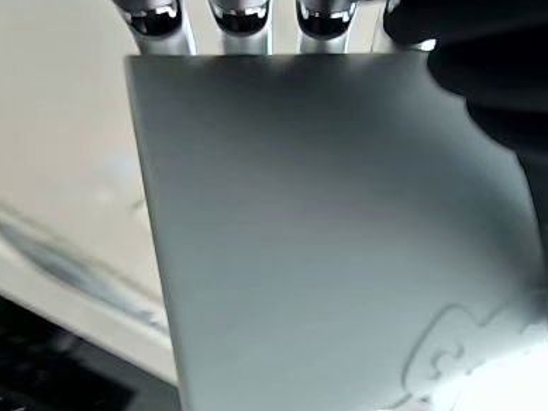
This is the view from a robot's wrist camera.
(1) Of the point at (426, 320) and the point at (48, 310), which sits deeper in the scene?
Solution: the point at (48, 310)
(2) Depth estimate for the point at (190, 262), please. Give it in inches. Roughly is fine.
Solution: 3in
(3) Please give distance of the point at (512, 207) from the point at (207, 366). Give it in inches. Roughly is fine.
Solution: 3in
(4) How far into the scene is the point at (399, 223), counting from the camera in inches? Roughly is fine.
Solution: 4in
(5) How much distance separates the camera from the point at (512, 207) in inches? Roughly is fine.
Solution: 4in
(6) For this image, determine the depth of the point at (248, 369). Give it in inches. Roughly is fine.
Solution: 3in
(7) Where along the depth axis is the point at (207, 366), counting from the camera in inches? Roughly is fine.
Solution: 3in
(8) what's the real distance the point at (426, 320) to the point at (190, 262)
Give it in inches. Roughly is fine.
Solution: 2in
